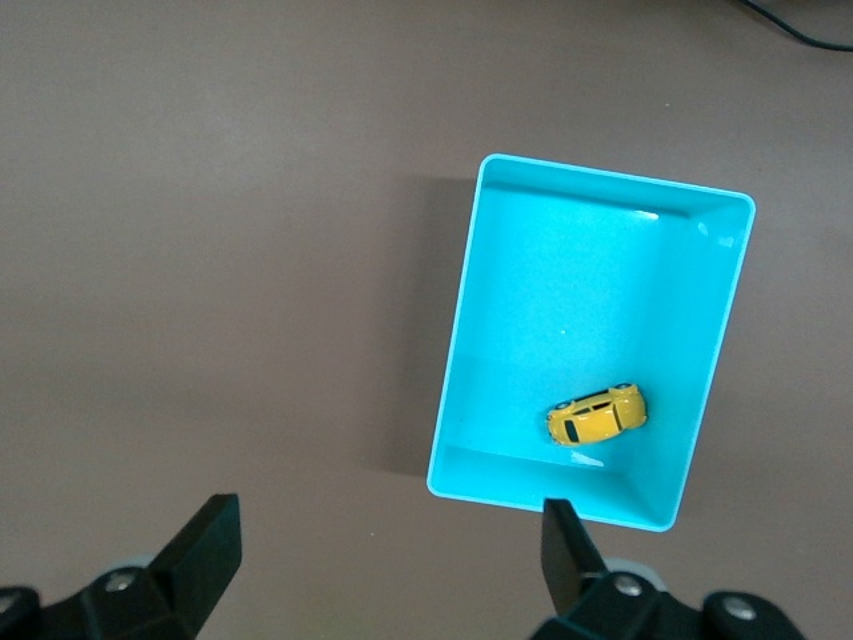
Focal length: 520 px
<question>Please find the distance between the yellow beetle car and the gripper's fingertips. Reply in plain English.</question>
<answer>Straight-line range from the fingertips to the yellow beetle car: 42.1 cm.</answer>
